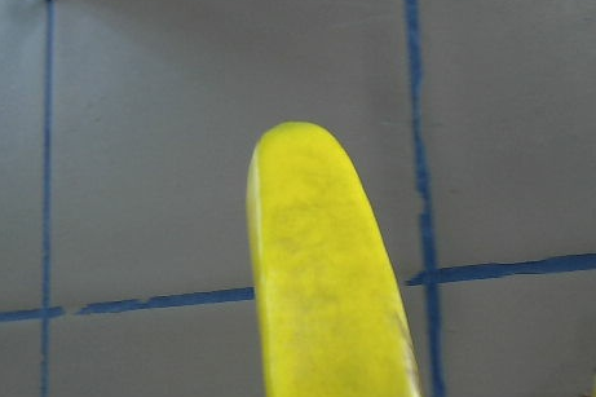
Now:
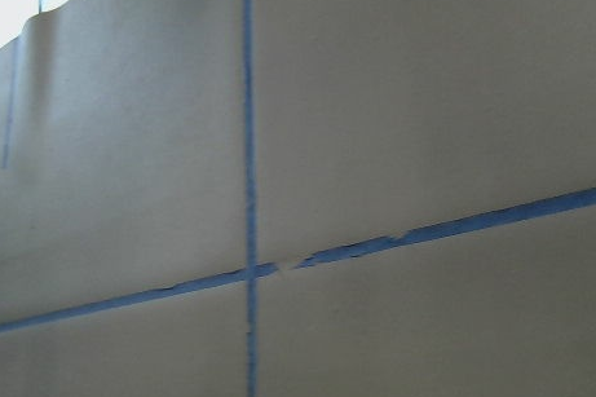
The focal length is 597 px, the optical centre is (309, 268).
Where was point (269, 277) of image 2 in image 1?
[57, 319]
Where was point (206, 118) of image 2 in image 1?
[17, 171]
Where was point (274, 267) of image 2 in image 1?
[61, 311]
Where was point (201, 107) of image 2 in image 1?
[14, 161]
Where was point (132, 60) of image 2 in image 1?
out of view
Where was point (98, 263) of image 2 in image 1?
out of view
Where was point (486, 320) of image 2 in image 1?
[191, 374]
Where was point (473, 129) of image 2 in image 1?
[197, 225]
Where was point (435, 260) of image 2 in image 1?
[165, 324]
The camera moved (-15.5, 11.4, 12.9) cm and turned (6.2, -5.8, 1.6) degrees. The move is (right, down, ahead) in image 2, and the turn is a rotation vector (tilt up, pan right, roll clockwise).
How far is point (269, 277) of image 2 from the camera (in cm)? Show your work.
Same point in image 1: (57, 319)
Lens distortion: small
With the camera's turn undone = (57, 319) rotated by (-6.2, 5.8, -1.6) degrees = (125, 388)
Disparity in x = 125 - 269 = -144 px
Pixels from centre = 125 - 309 = -184 px
Depth = (focal length * move right - pixels from centre * move ahead) / disparity = (597 * (-15.5) - (-184) * 12.9) / (-144) = (-9253.5 - (-2373.6)) / (-144) = -6879.9 / (-144) = 47.8 cm
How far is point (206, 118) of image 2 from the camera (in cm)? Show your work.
Same point in image 1: (17, 171)
Lens distortion: small
With the camera's turn undone = (17, 171) rotated by (-6.2, 5.8, -1.6) degrees = (90, 246)
Disparity in y = 246 - 118 = 128 px
Pixels from centre = 246 - 268 = -22 px
Depth = (focal length * move down - pixels from centre * move ahead) / disparity = (597 * 11.4 - (-22) * 12.9) / 128 = (6805.8 - (-283.8)) / 128 = 7089.6 / 128 = 55.4 cm
